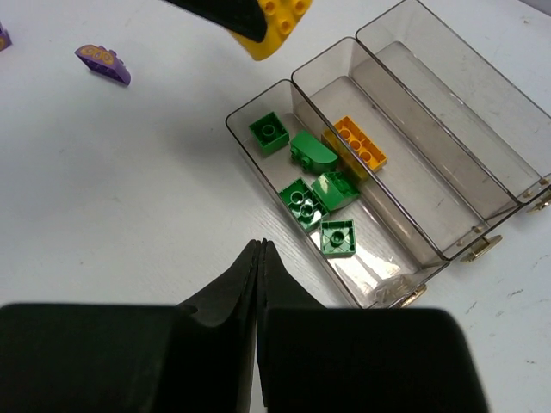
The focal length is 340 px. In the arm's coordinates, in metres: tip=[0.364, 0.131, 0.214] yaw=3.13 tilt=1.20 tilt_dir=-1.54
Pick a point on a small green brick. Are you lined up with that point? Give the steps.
Small green brick: pixel (269, 131)
Where the gripper would land if it went straight down: (288, 288)
Gap right in the image: about -0.019 m
Gap up in the image: about 0.165 m
Image right, in the arm's axes = (cos(yaw), sin(yaw)) = (cos(3.13), sin(3.13)) = (-1.000, 0.012)
Image up, in the arm's axes = (-sin(yaw), cos(yaw)) = (-0.012, -1.000)
Move = gap right * image right + gap up * image up = -0.019 * (-1.000, 0.012) + 0.165 * (-0.012, -1.000) = (0.017, -0.165) m
New position = tip + move = (0.364, 0.131) + (0.017, -0.165) = (0.381, -0.034) m
Distance to move = sqrt(0.017^2 + (-0.165)^2) = 0.166 m
Lined up (within 0.02 m)? 0.166 >= 0.02, so no
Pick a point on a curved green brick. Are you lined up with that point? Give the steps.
Curved green brick: pixel (314, 157)
Where the gripper would land if it went straight down: (288, 288)
Gap right in the image: about 0.029 m
Gap up in the image: about 0.123 m
Image right, in the arm's axes = (cos(yaw), sin(yaw)) = (cos(3.13), sin(3.13)) = (-1.000, 0.012)
Image up, in the arm's axes = (-sin(yaw), cos(yaw)) = (-0.012, -1.000)
Move = gap right * image right + gap up * image up = 0.029 * (-1.000, 0.012) + 0.123 * (-0.012, -1.000) = (-0.030, -0.123) m
New position = tip + move = (0.364, 0.131) + (-0.030, -0.123) = (0.334, 0.008) m
Distance to move = sqrt((-0.030)^2 + (-0.123)^2) = 0.127 m
Lined up (within 0.02 m)? 0.127 >= 0.02, so no
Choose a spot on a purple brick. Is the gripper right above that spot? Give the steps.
Purple brick: pixel (102, 60)
Where the gripper would land if it went straight down: (288, 288)
Gap right in the image: about -0.220 m
Gap up in the image: about 0.261 m
Image right, in the arm's axes = (cos(yaw), sin(yaw)) = (cos(3.13), sin(3.13)) = (-1.000, 0.012)
Image up, in the arm's axes = (-sin(yaw), cos(yaw)) = (-0.012, -1.000)
Move = gap right * image right + gap up * image up = -0.220 * (-1.000, 0.012) + 0.261 * (-0.012, -1.000) = (0.217, -0.264) m
New position = tip + move = (0.364, 0.131) + (0.217, -0.264) = (0.581, -0.133) m
Distance to move = sqrt(0.217^2 + (-0.264)^2) = 0.342 m
Lined up (within 0.02 m)? 0.342 >= 0.02, so no
